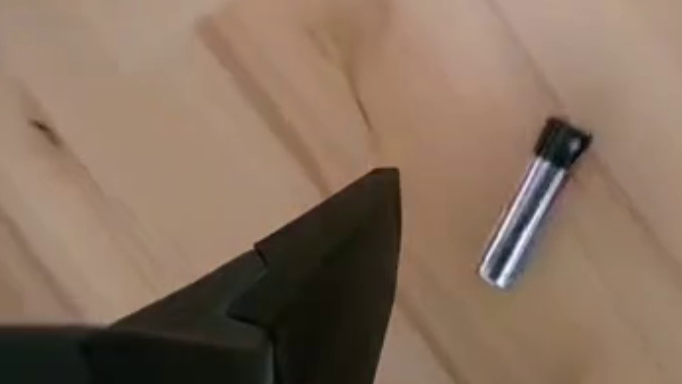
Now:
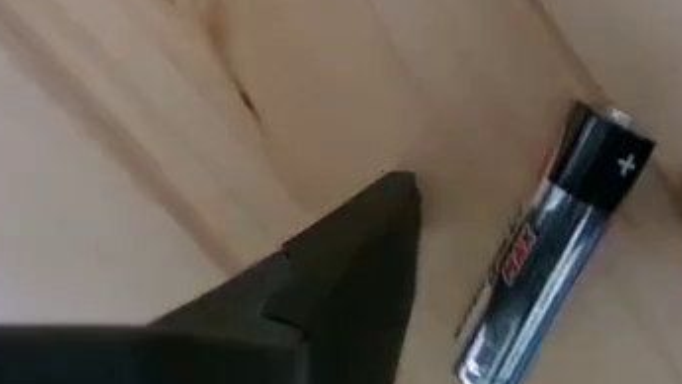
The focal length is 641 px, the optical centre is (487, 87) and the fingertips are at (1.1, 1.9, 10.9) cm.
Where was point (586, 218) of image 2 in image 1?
[554, 176]
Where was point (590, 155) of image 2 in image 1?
[555, 137]
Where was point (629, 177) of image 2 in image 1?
[576, 152]
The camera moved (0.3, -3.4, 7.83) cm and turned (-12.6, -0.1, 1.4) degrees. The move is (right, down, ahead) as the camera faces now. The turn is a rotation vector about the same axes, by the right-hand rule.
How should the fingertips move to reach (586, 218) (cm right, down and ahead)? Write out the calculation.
Same point in image 1: (554, 176)
Lens distortion: small
Corrected for the turn = (554, 176) rotated by (12.6, 0.1, -1.4) degrees = (555, 33)
Disparity in y = 33 - 218 = -185 px
Pixels from centre = 33 - 87 = -54 px
Depth = (focal length * move down - pixels from centre * move ahead) / disparity = (641 * (-3.4) - (-54) * 7.83) / (-185) = (-2179.4 - (-422.82)) / (-185) = -1756.58 / (-185) = 9.5 cm
Right of the camera = (x - centre x) * depth / focal length = (586 - 487) * 9.5 / 641 = 1.5 cm
Down from the camera = (y - centre y) * depth / focal length = (218 - 87) * 9.5 / 641 = 1.9 cm
Offset = (right, down, depth) - fingertips = (1.5, 1.9, 9.5) - (1.1, 1.9, 10.9) = (0.4, 0.0, -1.4) cm
Between the fingers? yes
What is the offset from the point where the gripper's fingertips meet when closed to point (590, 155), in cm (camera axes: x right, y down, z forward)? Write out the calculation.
Same point in image 1: (555, 137)
Lens distortion: small
Corrected for the turn = (555, 137) rotated by (12.6, 0.1, -1.4) degrees = (556, -6)
Disparity in y = -6 - 155 = -161 px
Pixels from centre = -6 - 87 = -93 px
Depth = (focal length * move down - pixels from centre * move ahead) / disparity = (641 * (-3.4) - (-93) * 7.83) / (-161) = (-2179.4 - (-728.19)) / (-161) = -1451.21 / (-161) = 9.0 cm
Right of the camera = (x - centre x) * depth / focal length = (590 - 487) * 9.0 / 641 = 1.4 cm
Down from the camera = (y - centre y) * depth / focal length = (155 - 87) * 9.0 / 641 = 1.0 cm
Offset = (right, down, depth) - fingertips = (1.4, 1.0, 9.0) - (1.1, 1.9, 10.9) = (0.3, -0.9, -1.9) cm
Between the fingers? maybe
